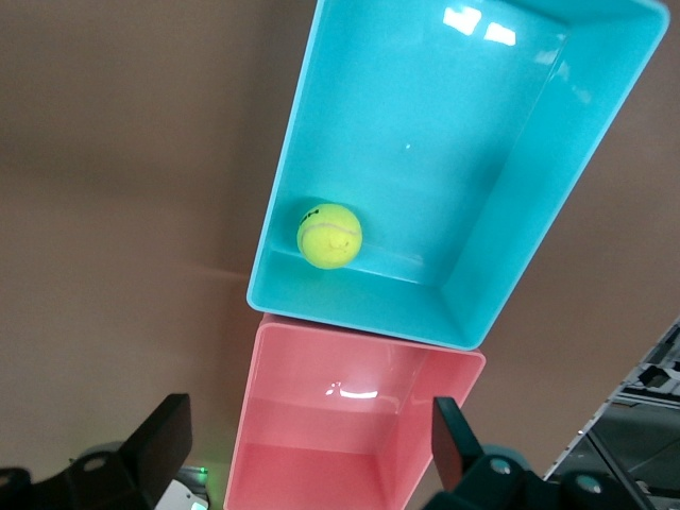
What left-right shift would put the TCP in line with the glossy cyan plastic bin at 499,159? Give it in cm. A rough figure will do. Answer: Right: 18cm.
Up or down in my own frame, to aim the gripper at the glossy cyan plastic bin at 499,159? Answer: Up.
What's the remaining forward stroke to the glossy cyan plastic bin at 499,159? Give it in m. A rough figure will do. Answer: About 0.28m.
